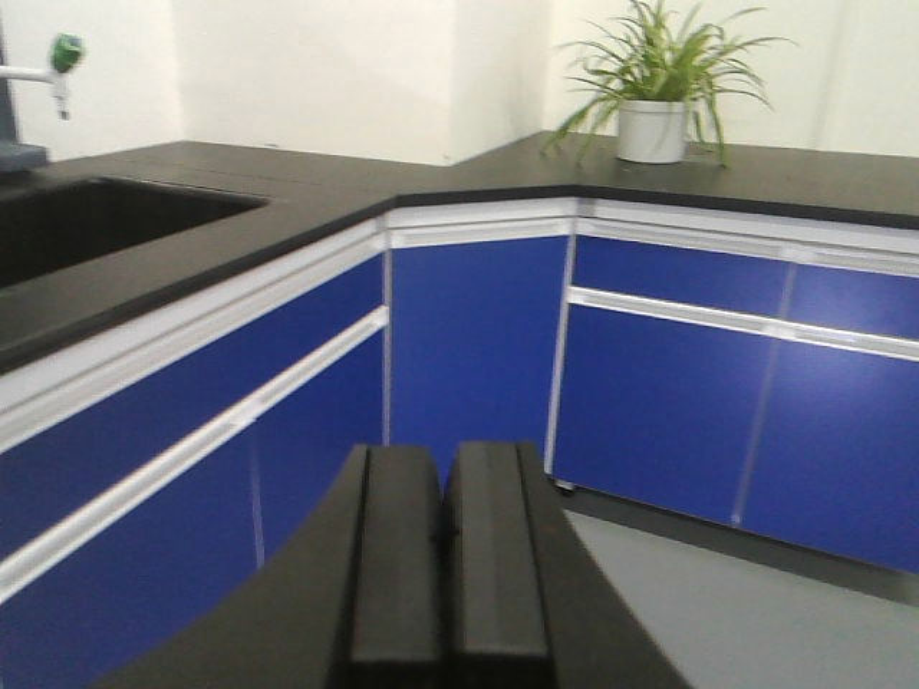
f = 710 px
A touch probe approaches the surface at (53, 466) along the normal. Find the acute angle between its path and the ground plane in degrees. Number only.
0
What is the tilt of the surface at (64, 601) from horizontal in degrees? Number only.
87
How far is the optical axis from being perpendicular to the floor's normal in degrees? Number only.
24
